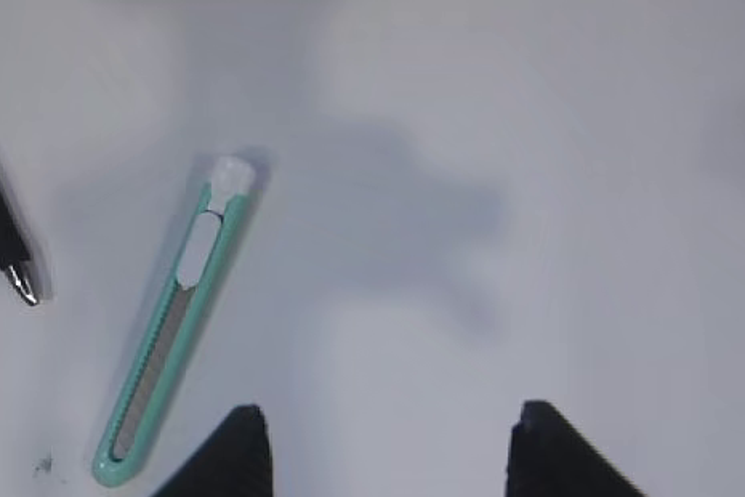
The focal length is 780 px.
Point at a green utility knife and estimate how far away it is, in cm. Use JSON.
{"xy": [164, 348], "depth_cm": 29.0}
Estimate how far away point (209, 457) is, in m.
0.099
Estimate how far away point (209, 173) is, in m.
0.301
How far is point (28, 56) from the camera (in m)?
0.304
